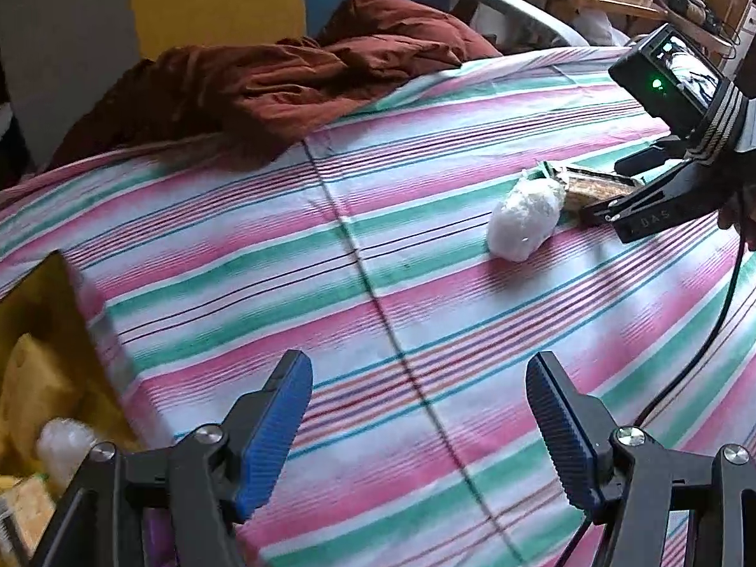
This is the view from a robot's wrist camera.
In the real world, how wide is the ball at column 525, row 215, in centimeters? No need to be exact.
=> 4 cm
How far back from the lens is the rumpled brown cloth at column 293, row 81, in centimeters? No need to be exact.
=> 31 cm
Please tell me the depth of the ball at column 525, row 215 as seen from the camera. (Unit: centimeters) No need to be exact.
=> 25 cm
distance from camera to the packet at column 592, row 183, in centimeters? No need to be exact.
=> 30 cm
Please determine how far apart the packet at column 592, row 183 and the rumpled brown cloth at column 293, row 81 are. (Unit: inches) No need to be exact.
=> 11 in
